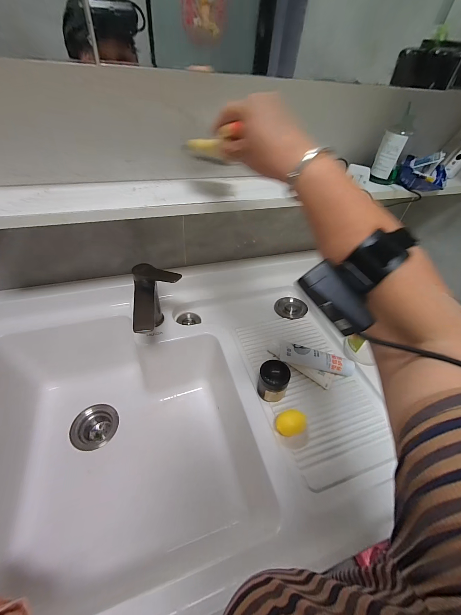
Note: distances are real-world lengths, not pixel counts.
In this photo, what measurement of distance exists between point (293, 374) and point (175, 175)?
18.61 inches

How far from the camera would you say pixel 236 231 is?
27.91 inches

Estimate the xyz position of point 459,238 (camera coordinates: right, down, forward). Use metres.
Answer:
(0.609, -0.183, 0.695)

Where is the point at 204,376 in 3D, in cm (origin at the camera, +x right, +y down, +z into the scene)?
(-6.8, 18.3, 69.1)

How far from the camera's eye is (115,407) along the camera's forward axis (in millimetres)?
674

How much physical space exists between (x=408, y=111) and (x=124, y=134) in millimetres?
539

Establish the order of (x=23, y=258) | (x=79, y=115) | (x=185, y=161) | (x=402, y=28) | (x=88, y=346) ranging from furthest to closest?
1. (x=402, y=28)
2. (x=88, y=346)
3. (x=23, y=258)
4. (x=185, y=161)
5. (x=79, y=115)

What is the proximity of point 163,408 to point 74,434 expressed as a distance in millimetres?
211

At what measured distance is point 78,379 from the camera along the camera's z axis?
2.113 ft

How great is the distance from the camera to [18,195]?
1.338 feet

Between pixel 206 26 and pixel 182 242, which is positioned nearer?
pixel 182 242

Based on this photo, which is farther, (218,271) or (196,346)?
(218,271)

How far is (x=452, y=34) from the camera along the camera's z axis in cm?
63.3

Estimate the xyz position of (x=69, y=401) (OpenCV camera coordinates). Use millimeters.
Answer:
(-391, 229, 634)

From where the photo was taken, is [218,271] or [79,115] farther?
[218,271]

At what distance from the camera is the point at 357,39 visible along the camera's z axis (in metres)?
0.866

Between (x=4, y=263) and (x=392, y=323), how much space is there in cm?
73.8

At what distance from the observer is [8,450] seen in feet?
1.696

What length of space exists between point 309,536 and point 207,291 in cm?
58.5

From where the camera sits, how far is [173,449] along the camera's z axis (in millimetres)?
657

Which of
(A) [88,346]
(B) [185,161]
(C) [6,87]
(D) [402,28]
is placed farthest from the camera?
(D) [402,28]

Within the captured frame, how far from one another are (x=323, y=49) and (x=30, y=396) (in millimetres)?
1525

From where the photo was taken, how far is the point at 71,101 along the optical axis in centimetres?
39.8
